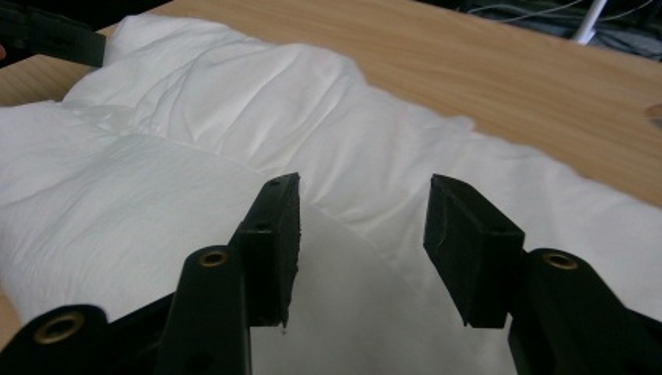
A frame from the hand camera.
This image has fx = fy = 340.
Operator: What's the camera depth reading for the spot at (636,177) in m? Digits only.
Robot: 0.222
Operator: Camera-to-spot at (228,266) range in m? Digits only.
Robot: 0.066
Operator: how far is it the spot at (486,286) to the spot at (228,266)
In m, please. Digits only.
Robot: 0.054
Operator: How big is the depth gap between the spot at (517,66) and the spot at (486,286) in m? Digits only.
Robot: 0.241
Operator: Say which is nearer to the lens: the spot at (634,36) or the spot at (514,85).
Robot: spot at (514,85)
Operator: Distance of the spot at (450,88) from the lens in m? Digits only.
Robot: 0.295
